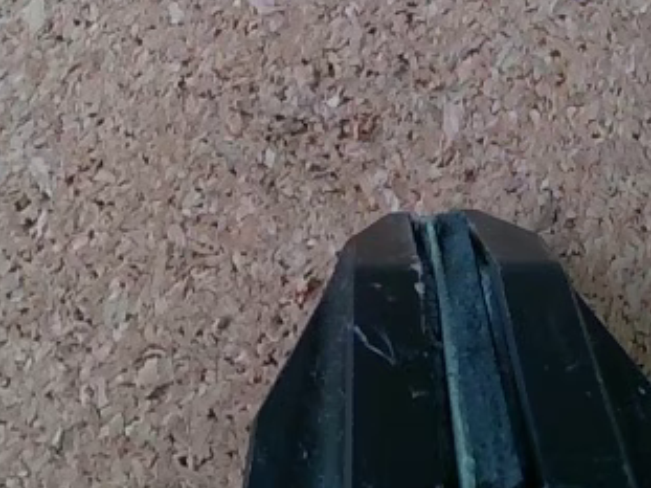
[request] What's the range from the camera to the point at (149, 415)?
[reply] 10.3 cm
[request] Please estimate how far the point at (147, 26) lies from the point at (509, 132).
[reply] 5.3 cm
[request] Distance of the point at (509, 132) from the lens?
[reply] 10.9 cm
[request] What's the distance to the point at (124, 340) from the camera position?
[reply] 10.6 cm
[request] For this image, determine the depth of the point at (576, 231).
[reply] 10.6 cm
